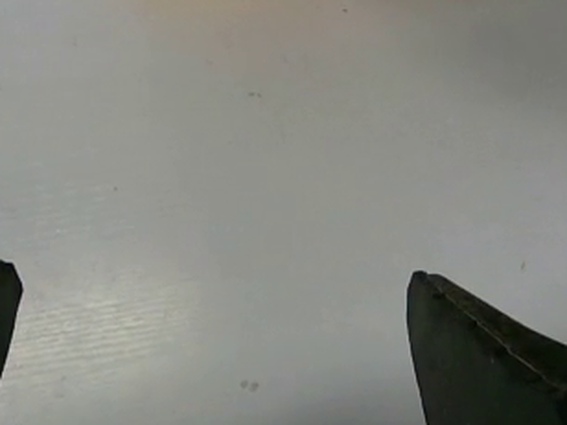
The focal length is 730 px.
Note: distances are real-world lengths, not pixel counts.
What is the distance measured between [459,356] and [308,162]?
29.2 centimetres

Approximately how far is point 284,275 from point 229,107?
0.325 feet

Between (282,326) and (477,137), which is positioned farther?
(477,137)

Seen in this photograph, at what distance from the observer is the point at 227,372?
0.37 meters

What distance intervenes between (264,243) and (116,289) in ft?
0.27

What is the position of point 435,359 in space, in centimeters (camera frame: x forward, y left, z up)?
(13.0, -2.7, -2.6)

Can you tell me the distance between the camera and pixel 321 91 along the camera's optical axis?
415mm

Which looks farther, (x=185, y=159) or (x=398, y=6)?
(x=398, y=6)

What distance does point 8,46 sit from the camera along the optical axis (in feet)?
1.30

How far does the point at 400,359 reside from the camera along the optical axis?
387 millimetres

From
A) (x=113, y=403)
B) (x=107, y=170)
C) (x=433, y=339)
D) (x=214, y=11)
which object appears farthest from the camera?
(x=214, y=11)

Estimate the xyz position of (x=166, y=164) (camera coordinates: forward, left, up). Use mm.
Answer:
(394, 64, 26)

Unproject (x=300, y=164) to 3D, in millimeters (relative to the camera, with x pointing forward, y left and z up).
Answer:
(404, -9, 27)

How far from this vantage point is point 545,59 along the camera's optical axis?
0.44m

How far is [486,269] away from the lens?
1.325 feet

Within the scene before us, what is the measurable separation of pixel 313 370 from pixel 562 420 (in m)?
0.30

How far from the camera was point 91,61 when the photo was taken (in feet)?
1.31

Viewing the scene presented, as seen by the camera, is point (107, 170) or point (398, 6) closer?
point (107, 170)

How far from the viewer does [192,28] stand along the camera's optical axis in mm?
414

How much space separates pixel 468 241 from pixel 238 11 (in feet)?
0.61

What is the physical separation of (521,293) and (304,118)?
0.15 meters

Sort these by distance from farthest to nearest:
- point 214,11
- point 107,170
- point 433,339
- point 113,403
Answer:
1. point 214,11
2. point 107,170
3. point 113,403
4. point 433,339

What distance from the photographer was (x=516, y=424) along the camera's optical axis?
9.5 cm
